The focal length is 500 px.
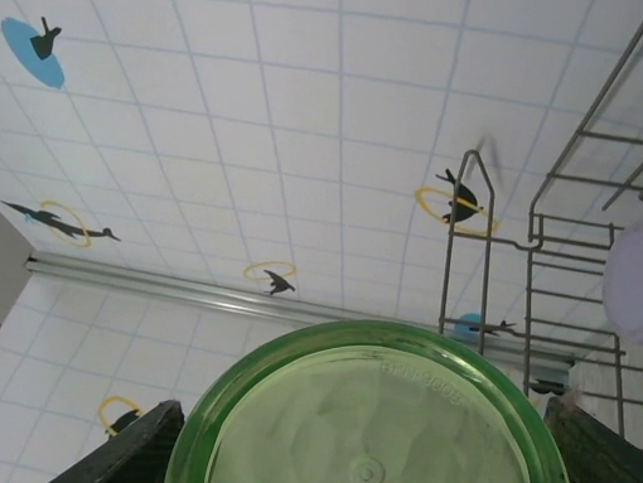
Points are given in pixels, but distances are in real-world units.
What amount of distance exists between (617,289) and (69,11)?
485mm

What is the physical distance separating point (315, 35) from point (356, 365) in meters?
0.37

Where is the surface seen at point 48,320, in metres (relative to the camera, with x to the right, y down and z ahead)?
(-0.468, 0.137, 0.873)

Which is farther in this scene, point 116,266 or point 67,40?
point 116,266

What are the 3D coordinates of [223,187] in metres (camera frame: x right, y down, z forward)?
(-0.120, -0.067, 0.619)

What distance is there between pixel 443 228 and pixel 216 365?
45.7 cm

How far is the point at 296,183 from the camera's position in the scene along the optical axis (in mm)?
580

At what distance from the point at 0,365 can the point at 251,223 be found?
51.4 cm

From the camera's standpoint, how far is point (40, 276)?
0.92 metres

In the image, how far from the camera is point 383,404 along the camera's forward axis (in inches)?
3.53

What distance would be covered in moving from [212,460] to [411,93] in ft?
1.30

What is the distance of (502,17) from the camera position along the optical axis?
351 mm

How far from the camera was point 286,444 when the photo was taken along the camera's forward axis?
0.09 m

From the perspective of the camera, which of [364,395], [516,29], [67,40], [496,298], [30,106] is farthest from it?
[496,298]

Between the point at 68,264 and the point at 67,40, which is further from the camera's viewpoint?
the point at 68,264

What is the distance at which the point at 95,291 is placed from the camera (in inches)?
35.40

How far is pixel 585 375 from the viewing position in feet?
2.21

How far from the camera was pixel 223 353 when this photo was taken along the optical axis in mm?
836

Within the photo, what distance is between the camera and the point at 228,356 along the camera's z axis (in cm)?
83.4

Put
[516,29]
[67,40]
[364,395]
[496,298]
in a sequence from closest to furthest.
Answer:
1. [364,395]
2. [516,29]
3. [67,40]
4. [496,298]

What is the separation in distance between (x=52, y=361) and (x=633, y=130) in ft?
2.90

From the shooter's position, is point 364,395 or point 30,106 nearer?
point 364,395

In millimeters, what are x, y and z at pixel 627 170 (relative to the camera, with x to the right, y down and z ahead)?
(284, -66, 438)
